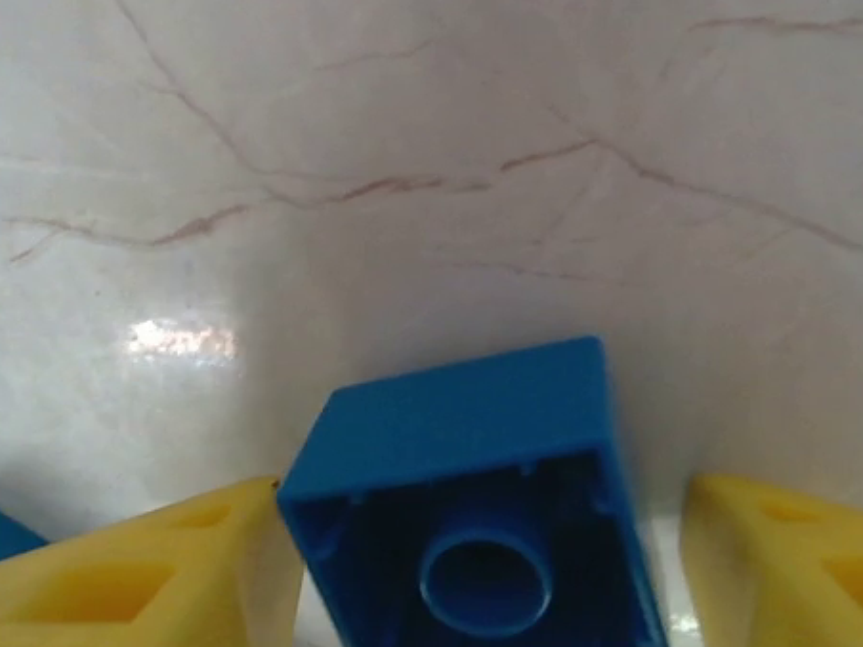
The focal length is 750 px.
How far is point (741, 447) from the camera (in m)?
0.09
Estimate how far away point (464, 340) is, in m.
0.09
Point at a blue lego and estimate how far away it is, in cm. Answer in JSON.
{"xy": [455, 439], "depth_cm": 7.2}
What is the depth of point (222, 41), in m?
0.08
